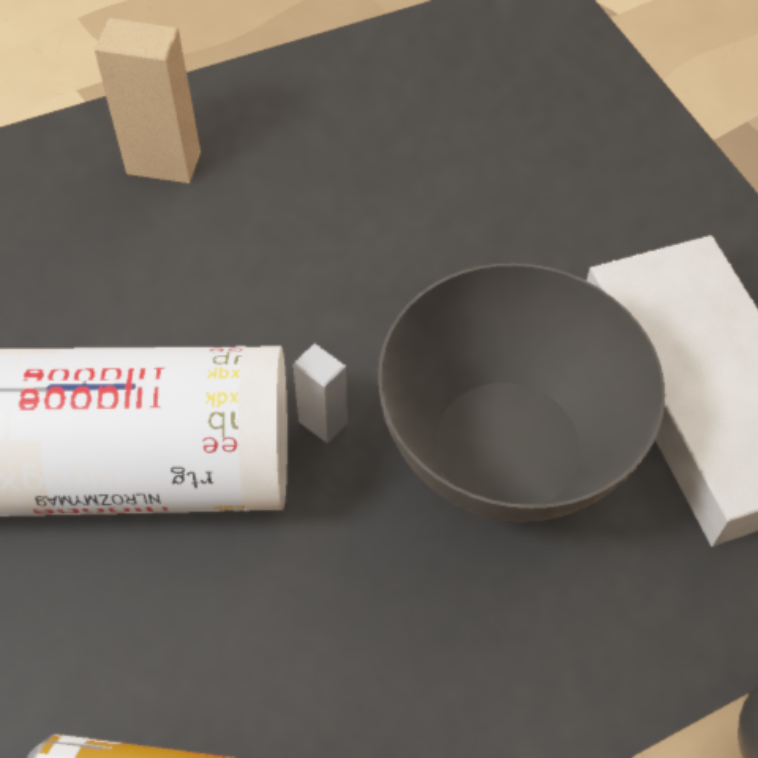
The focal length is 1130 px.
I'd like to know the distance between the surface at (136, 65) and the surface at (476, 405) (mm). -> 226
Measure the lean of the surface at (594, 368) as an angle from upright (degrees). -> 27
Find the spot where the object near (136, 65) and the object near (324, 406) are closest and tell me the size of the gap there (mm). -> 153
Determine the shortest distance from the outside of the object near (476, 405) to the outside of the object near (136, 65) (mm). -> 165
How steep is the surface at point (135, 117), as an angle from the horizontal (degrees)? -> 90
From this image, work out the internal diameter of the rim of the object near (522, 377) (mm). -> 119
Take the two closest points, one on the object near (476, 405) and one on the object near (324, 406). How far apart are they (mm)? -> 16
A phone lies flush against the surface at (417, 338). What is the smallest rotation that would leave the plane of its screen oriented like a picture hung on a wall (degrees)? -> 20
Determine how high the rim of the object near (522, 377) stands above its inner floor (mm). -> 59
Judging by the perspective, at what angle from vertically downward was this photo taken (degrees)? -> 32
